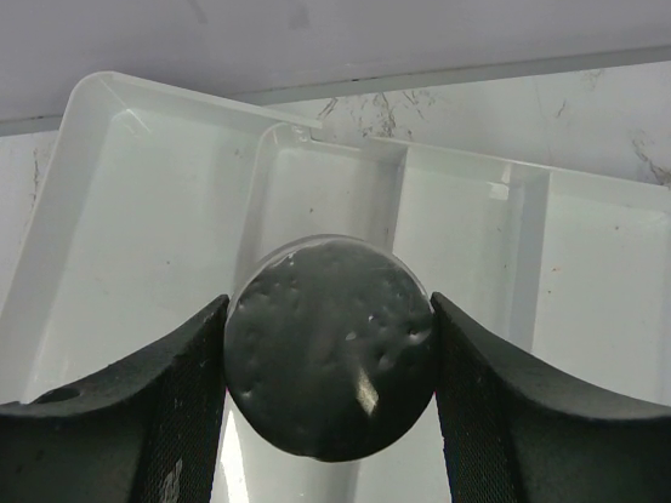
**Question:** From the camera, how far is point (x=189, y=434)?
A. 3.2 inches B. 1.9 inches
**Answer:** A

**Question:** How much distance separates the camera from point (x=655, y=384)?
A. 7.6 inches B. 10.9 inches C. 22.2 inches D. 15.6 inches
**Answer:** B

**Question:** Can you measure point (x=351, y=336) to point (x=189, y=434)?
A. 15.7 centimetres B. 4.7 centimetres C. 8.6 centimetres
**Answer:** B

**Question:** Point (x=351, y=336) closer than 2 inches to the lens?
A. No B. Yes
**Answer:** A

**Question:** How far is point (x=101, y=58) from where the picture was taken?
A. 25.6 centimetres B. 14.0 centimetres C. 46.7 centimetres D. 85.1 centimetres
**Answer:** A

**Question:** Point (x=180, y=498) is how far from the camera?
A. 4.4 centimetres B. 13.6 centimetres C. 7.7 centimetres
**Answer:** C

